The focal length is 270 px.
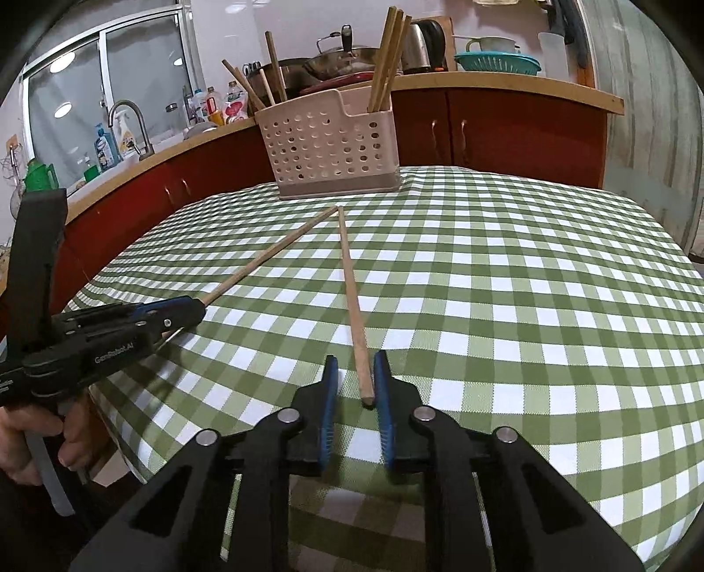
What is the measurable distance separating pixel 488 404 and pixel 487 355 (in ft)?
0.090

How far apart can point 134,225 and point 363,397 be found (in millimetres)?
867

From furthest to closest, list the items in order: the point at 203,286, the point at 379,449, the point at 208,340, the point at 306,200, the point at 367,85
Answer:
the point at 367,85
the point at 306,200
the point at 203,286
the point at 208,340
the point at 379,449

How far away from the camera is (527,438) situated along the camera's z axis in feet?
0.275

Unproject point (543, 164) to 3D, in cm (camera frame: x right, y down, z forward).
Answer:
(41.0, -28.6, 42.6)

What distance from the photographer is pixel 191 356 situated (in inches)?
6.19

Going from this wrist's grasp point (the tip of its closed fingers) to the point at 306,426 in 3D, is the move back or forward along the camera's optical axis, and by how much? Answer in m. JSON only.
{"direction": "back", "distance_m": 0.052}

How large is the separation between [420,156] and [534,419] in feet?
2.173

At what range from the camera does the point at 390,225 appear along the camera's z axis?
0.249 metres

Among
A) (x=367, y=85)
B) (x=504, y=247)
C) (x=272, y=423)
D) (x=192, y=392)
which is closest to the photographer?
(x=272, y=423)

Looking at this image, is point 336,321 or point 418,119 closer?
point 336,321

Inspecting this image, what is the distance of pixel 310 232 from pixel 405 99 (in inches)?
19.96

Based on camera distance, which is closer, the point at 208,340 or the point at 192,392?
the point at 192,392

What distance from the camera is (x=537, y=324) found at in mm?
128

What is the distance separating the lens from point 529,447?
2.23 inches

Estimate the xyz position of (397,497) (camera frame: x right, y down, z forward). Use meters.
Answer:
(0.016, 0.076, 0.080)

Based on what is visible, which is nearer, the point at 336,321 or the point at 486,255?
the point at 336,321

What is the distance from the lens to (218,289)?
20.8 centimetres

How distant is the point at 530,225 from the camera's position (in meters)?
0.211

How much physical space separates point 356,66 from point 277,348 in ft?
3.274

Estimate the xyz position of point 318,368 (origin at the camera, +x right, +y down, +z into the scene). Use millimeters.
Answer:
(-19, 37, 136)

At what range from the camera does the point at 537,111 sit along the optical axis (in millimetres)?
358

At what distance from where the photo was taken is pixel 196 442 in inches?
2.38

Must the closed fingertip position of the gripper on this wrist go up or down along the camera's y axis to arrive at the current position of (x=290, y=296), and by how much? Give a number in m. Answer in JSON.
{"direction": "up", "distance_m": 0.036}

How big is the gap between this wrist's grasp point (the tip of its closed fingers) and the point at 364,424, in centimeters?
2.9

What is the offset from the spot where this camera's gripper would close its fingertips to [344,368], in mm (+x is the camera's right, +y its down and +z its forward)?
(-6, -1, 4)

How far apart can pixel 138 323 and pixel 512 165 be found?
2.200 ft
